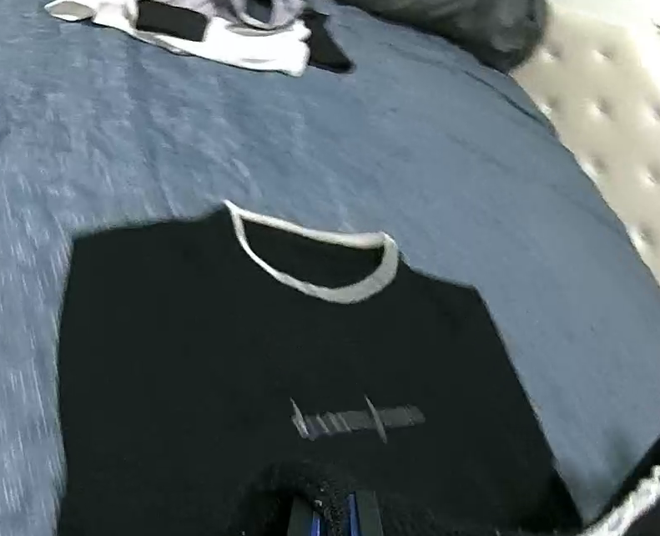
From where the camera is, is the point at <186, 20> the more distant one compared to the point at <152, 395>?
Yes.
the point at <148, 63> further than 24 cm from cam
Yes.
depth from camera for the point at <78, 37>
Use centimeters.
47.5
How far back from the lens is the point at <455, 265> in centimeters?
58.6
